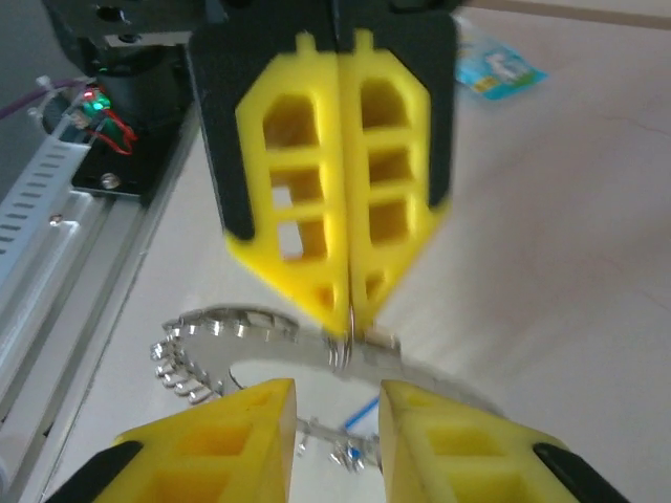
- distance camera to the blue key located at (362, 414): 0.263 meters
- more distant: the point at (584, 17) or the point at (105, 80): the point at (584, 17)
- nearer the camera, the point at (574, 216) or the point at (343, 340): the point at (343, 340)
- 3D distance between the blue key located at (362, 414) and the point at (535, 186): 0.254 meters
- camera-to-point at (235, 116) distance: 0.073 meters
- closer to camera (the point at (133, 249) vs the point at (535, 186)): the point at (133, 249)
